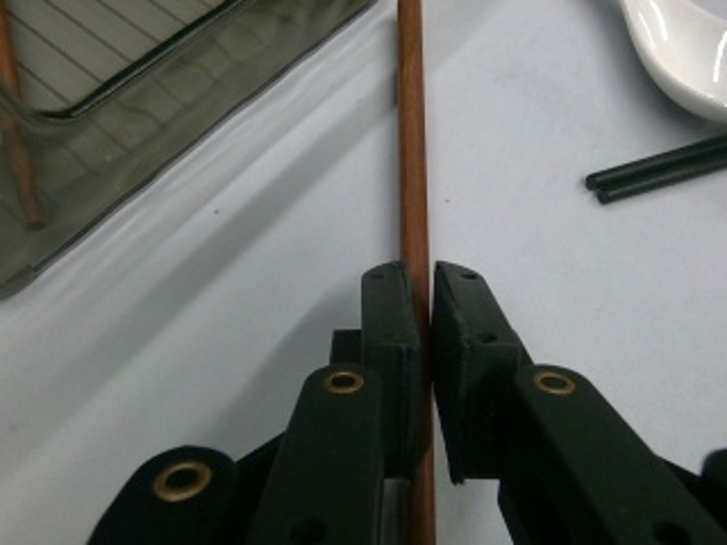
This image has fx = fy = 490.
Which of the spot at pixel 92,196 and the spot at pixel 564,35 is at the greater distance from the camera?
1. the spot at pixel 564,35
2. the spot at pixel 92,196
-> 1. the spot at pixel 564,35
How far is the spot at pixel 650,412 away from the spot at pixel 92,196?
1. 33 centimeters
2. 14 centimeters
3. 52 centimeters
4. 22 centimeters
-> 2. 14 centimeters
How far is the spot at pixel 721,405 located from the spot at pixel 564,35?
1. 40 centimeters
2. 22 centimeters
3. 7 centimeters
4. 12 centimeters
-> 4. 12 centimeters
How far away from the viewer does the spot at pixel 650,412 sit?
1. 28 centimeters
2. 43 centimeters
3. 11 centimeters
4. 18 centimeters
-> 3. 11 centimeters
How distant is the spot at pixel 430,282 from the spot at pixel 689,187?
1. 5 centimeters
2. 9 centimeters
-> 2. 9 centimeters
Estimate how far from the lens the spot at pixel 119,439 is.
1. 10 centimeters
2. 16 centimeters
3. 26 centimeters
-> 1. 10 centimeters
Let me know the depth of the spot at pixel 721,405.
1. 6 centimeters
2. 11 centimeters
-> 2. 11 centimeters
